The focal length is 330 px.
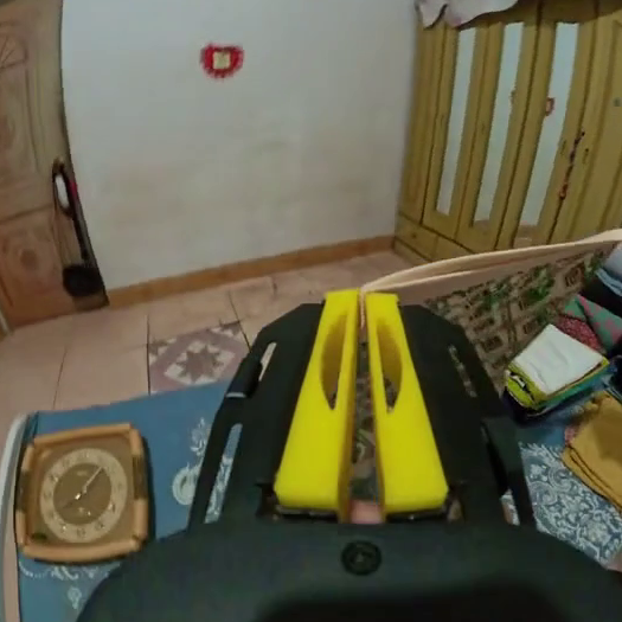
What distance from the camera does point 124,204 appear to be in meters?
1.88

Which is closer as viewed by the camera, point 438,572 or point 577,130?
point 438,572

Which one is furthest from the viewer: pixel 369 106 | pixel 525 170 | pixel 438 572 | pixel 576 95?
pixel 369 106

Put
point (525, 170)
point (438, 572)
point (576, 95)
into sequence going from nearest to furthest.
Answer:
1. point (438, 572)
2. point (576, 95)
3. point (525, 170)

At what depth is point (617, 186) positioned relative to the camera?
104.2 centimetres

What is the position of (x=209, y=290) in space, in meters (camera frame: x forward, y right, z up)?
(2.348, -0.732, 0.142)

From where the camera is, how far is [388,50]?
194.7 cm

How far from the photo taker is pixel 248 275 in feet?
8.13

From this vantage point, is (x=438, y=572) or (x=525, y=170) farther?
(x=525, y=170)

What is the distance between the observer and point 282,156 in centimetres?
215.9

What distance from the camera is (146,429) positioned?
86.0 centimetres

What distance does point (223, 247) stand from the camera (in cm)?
232.9

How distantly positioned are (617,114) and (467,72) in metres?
1.09

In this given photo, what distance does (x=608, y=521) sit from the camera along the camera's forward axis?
1.751 feet

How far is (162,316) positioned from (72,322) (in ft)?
2.27

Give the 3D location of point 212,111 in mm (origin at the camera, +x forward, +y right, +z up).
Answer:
(1807, -638, 1203)

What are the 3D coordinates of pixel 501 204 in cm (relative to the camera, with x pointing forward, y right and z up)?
(181.3, 118.9, 68.2)

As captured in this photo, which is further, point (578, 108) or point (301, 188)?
point (301, 188)

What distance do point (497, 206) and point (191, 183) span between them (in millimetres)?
1971

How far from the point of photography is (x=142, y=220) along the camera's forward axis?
1.99m

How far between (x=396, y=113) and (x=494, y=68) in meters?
0.90

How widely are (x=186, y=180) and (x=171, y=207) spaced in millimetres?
201

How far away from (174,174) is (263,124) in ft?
2.13
